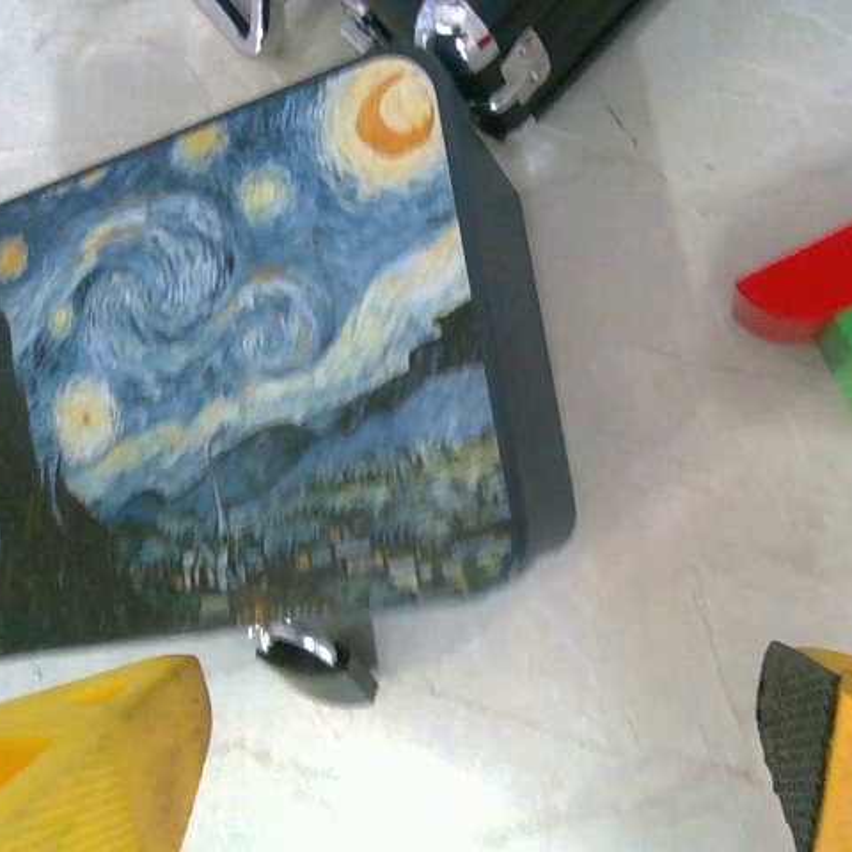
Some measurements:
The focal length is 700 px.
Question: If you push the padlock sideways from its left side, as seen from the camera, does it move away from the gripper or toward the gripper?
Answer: toward the gripper

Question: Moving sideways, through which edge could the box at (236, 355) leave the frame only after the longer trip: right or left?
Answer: right

